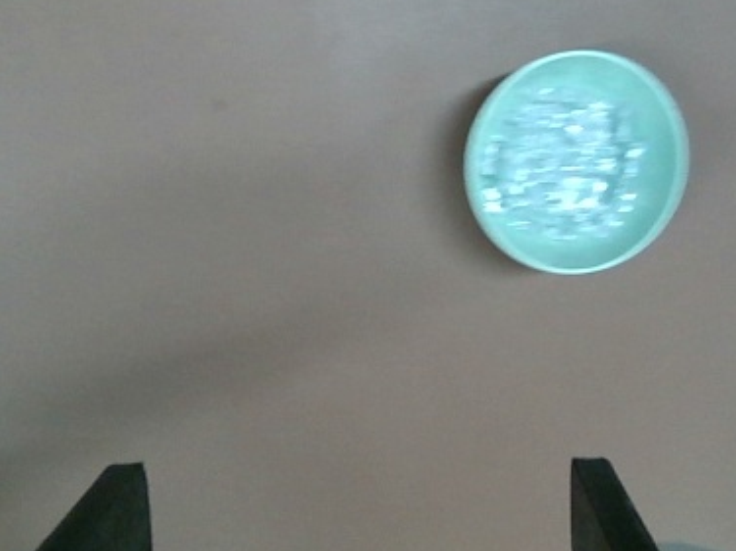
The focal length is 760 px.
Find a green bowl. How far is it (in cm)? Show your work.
Pixel: (591, 75)
Endpoints: (577, 51), (577, 273)
Apparent size = 273 − 51 = 222 px
Real size ≈ 13.6 cm
Depth = focal length × real size ÷ apparent size = 760 × 13.6 ÷ 222 = 46.6 cm
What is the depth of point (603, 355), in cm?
53.5
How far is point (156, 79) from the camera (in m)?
0.469
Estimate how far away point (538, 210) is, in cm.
48.7
